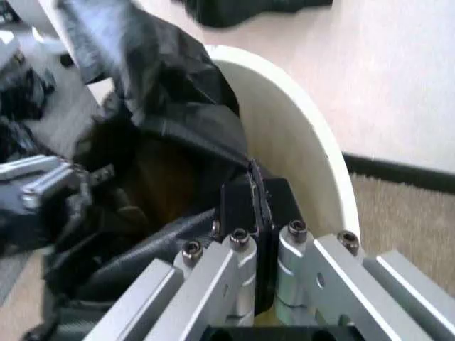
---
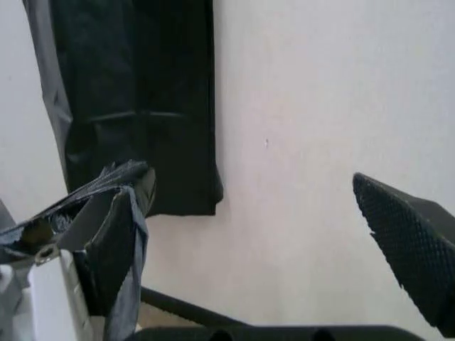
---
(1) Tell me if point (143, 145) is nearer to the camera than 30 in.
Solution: Yes
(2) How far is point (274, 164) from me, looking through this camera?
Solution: 13.6 in
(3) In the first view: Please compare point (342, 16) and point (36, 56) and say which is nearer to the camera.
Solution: Point (342, 16)
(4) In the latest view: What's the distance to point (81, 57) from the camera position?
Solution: 10.9 in
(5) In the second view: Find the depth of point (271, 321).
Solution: 21.0 in
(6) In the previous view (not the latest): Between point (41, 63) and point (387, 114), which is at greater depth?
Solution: Point (41, 63)
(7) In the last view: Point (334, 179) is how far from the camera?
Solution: 12.9 in
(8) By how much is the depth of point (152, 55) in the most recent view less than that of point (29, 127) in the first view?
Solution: 23.6 in
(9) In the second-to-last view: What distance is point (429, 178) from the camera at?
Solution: 21.8 in
